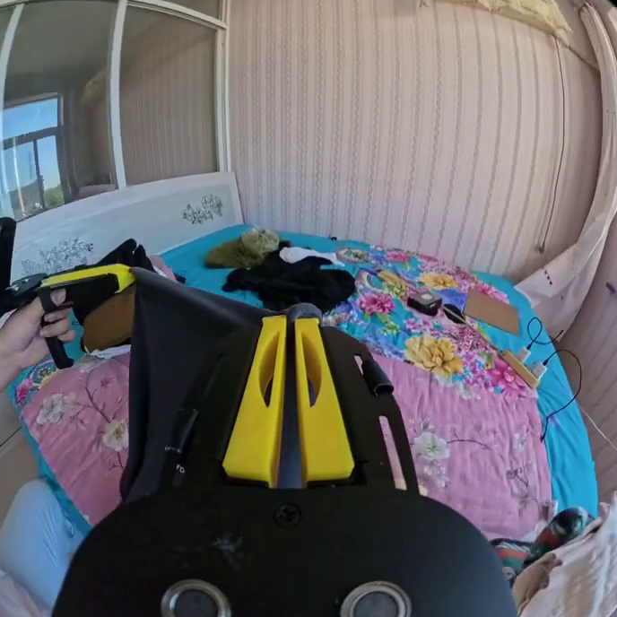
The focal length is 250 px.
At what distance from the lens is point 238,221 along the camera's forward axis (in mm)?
1902

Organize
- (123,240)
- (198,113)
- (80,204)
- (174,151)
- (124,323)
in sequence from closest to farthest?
(124,323) < (80,204) < (123,240) < (198,113) < (174,151)

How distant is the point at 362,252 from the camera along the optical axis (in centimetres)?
152.5

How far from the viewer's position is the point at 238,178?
179.2cm

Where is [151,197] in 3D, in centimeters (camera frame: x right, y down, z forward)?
(-88.9, -64.7, 118.8)

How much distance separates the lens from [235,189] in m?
1.807

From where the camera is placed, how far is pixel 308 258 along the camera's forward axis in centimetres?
129.7

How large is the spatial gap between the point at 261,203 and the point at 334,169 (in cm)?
62.8

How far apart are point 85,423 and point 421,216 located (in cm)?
184.7

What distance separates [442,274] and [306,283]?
0.818 metres

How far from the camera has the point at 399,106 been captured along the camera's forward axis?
1153 mm

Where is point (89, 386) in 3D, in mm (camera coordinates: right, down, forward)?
(-630, 223, 529)

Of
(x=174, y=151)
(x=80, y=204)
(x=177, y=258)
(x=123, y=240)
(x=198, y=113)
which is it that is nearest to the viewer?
(x=80, y=204)

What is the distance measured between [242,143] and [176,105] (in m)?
0.770

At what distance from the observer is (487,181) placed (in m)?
1.160

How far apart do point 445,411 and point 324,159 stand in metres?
1.577

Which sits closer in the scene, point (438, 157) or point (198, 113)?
point (438, 157)

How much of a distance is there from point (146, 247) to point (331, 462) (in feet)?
5.051

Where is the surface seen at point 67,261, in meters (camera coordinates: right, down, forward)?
(-1.117, -0.236, 0.826)

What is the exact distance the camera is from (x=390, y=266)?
4.429 feet

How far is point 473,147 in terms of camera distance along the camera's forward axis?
1098 millimetres

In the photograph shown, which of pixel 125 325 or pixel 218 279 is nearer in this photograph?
pixel 125 325

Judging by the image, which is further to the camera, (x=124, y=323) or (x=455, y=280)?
(x=455, y=280)
